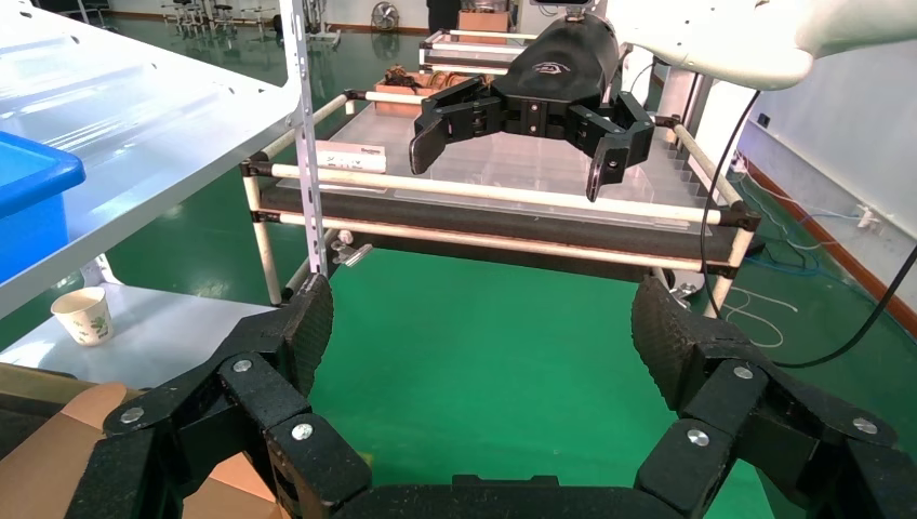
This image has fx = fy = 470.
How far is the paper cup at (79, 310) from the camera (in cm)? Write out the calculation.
Real span ≈ 9.0 cm
Edge pixels: (75, 291), (88, 345)
Span in the image = sqrt((88 - 75)^2 + (345 - 291)^2) = 56 px
Distance = focal length * real span / span in the image = 470 * 9.0 / 56 = 75.5 cm
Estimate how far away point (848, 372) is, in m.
1.739
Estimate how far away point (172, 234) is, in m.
2.281
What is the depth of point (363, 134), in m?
1.227
